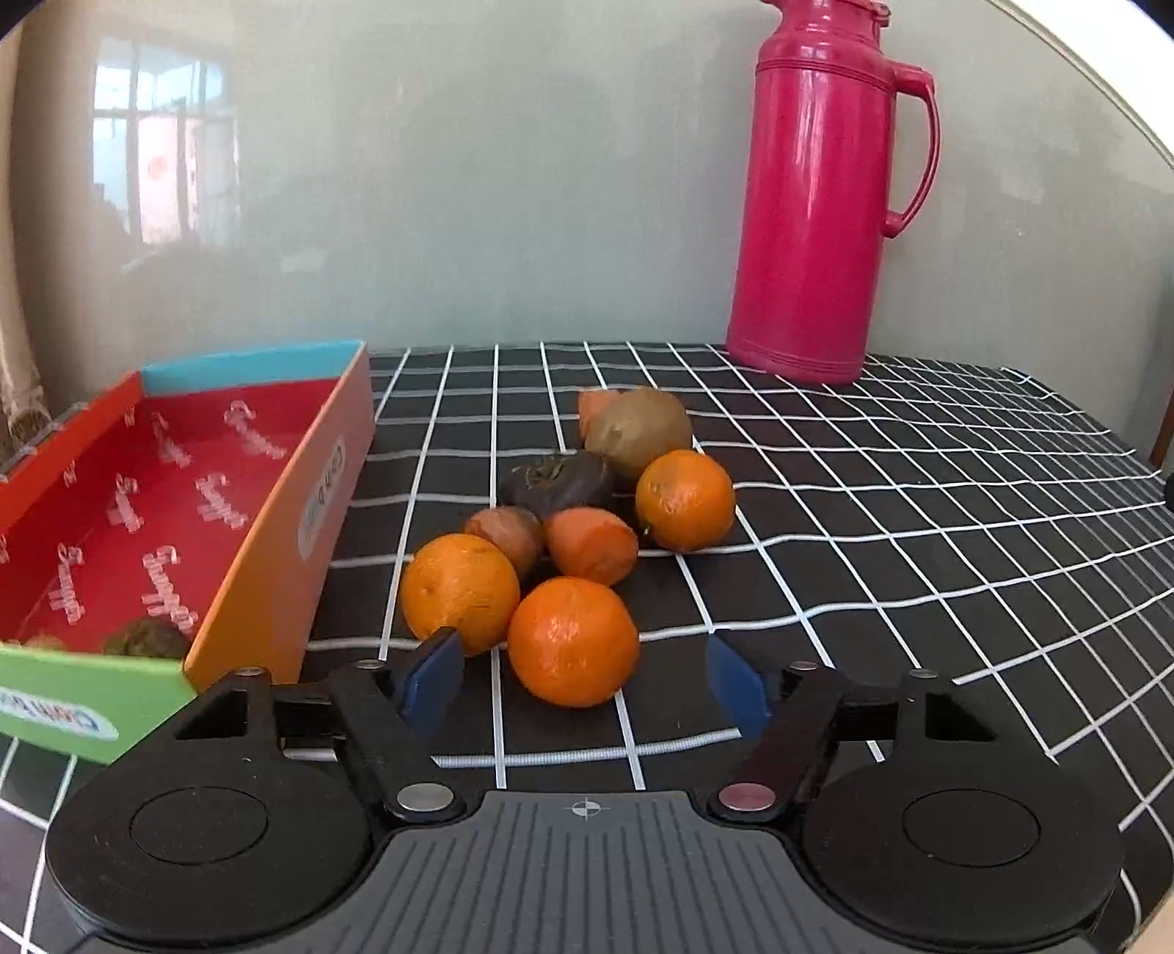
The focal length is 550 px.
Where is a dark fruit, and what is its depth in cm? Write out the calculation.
Pixel: (560, 481)
Opposite edges: (500, 498), (613, 474)
Size in the image = √((613 − 500)² + (498 − 474)²) = 116 px
Actual size ≈ 4.9 cm
Depth = focal length × actual size ÷ size in the image = 550 × 4.9 ÷ 116 = 23.2 cm
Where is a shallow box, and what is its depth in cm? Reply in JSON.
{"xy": [193, 498], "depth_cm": 24.3}
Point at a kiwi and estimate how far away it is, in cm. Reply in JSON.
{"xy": [642, 425], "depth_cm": 23.9}
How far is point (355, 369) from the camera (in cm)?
25.5
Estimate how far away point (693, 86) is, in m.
0.391
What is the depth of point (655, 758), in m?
0.151
